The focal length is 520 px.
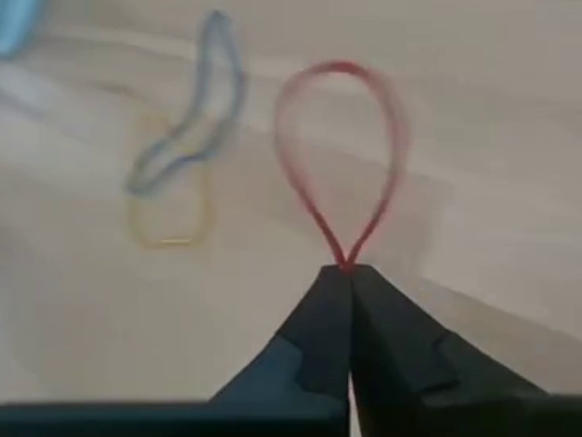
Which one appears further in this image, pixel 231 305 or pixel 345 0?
pixel 231 305

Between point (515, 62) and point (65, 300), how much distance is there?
35.8 centimetres

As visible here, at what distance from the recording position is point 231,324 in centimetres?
31.4

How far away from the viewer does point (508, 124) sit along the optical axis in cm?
23.4

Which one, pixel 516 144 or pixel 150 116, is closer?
pixel 516 144

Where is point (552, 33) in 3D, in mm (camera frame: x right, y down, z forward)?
(116, -82, 227)

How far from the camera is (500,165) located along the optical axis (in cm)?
23.4

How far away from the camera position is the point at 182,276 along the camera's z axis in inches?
13.49

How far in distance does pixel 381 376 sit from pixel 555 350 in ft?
0.52

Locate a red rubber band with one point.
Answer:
(342, 158)

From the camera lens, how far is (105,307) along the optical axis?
38.5 cm

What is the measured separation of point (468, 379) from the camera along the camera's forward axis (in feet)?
0.20

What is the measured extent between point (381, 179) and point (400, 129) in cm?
2.7

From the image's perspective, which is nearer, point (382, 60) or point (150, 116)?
point (382, 60)

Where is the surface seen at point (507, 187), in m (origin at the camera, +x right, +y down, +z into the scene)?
(0.096, -0.014, 0.231)

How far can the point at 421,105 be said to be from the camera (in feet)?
0.85

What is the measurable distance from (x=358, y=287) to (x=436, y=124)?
179 millimetres

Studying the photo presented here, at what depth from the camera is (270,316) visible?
298 millimetres
